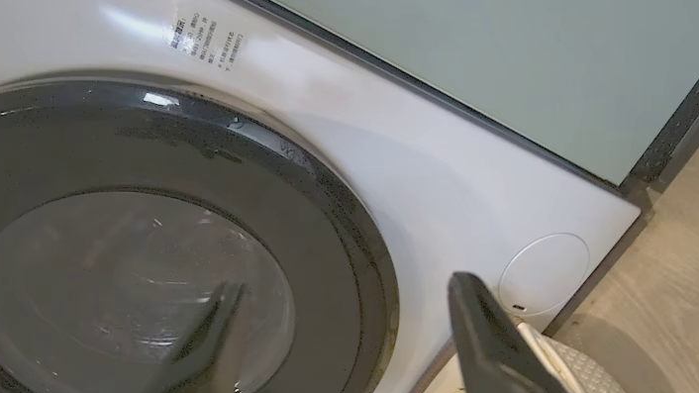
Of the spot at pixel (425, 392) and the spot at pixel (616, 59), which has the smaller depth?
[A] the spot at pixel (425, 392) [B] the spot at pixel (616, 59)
[B] the spot at pixel (616, 59)
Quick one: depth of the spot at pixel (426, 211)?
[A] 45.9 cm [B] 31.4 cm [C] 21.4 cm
[A] 45.9 cm
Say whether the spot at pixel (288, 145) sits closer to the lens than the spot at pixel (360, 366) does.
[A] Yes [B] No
[A] Yes
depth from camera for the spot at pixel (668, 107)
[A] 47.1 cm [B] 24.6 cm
[A] 47.1 cm
